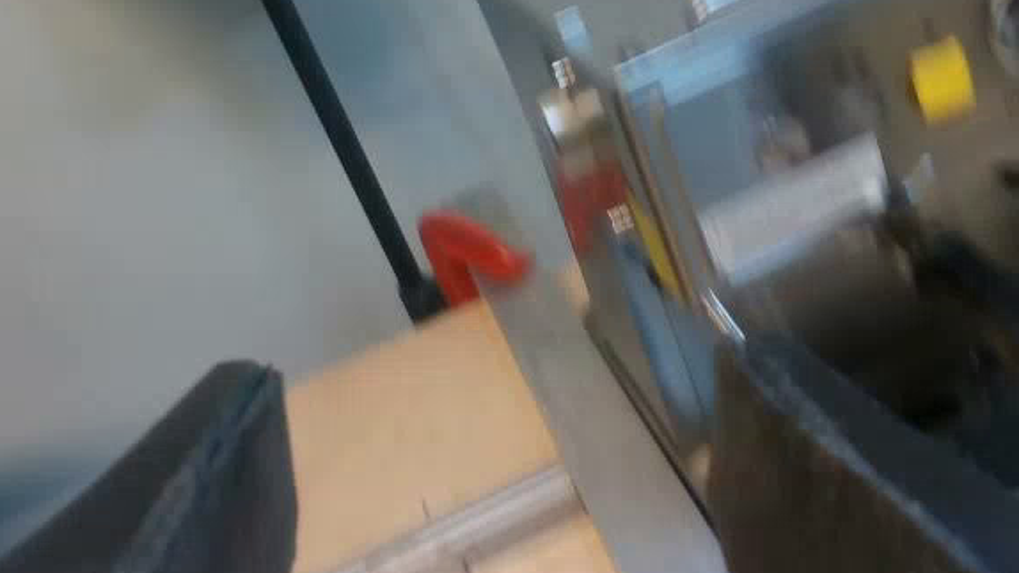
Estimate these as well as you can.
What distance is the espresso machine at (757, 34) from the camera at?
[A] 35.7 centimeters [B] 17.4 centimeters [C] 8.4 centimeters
A
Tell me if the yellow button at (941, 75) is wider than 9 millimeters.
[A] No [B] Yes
B
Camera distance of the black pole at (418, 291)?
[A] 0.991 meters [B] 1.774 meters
A
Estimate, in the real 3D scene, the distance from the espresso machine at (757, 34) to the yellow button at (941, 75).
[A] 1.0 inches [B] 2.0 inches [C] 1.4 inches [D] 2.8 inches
D
